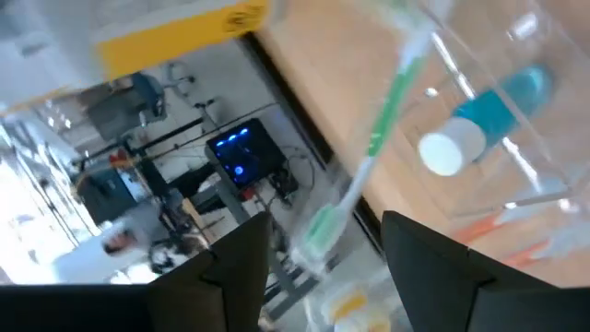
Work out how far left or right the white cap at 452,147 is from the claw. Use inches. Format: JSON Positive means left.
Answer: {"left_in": -2.2}
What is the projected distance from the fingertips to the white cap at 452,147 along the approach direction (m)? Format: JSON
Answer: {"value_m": 0.026}
